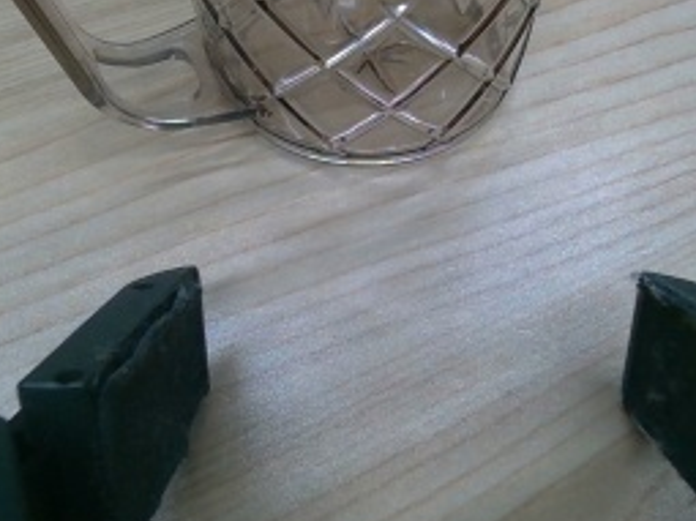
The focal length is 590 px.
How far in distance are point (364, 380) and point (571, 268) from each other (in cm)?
4.7

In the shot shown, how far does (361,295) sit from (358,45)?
4.5 cm

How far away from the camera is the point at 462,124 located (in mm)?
124

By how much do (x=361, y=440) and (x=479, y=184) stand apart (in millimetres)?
59

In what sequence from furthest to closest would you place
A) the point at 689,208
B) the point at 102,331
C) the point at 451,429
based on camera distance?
the point at 689,208
the point at 451,429
the point at 102,331

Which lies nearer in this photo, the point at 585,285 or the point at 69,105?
the point at 585,285

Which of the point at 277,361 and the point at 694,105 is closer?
the point at 277,361

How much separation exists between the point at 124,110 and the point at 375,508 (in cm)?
8.6

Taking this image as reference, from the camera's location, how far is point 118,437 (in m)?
0.065

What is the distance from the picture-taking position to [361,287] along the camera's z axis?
0.113m

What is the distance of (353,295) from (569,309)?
0.041 meters

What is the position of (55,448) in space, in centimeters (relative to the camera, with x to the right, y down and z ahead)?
(-3.1, 2.0, 6.3)

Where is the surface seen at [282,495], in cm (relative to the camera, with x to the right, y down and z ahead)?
(-1.0, 3.8, 9.4)

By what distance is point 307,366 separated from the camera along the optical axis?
0.105m

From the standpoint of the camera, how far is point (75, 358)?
6.7 centimetres

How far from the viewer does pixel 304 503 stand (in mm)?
94

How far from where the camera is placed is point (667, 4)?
0.507 feet

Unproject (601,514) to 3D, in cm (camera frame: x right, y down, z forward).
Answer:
(4.1, 4.1, 9.3)

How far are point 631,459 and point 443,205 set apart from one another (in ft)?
0.192

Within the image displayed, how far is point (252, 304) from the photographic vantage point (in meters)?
0.112

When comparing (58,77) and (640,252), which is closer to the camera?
(640,252)

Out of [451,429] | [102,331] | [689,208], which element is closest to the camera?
[102,331]

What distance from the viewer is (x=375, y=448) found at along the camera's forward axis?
0.098m
